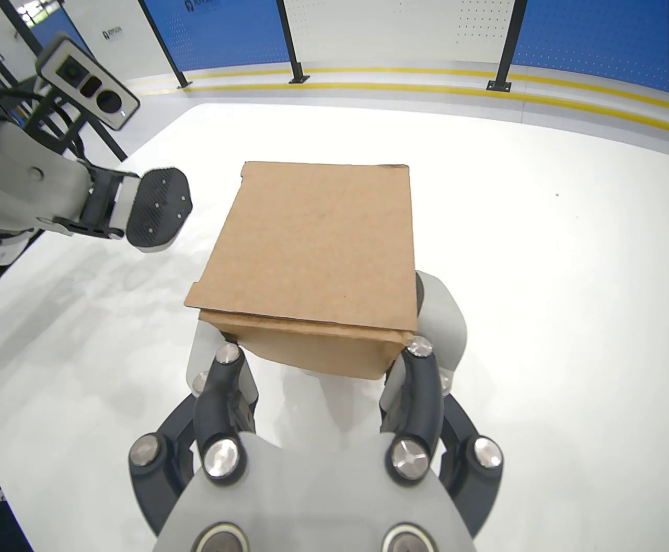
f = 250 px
Prompt: what depth is pixel <240, 240> at
In cm, please. Round it. Digits only.
Response: 10

Prompt: what is distance of pixel <515, 162> to the camera
In cm, please. Round it. Digits only.
Response: 28

Prompt: Guess how far the carton at pixel <314, 246> is from the lens. In cm, please. Round it. Digits only.
Response: 10

Prompt: distance from the carton at pixel <314, 246> to pixel <240, 240>? In cm, please. Round it. Digits only.
Response: 3

Prompt: Please tell me the depth of pixel <568, 413> as seen from the camera. In cm, please. Round it. Digits only.
Response: 15

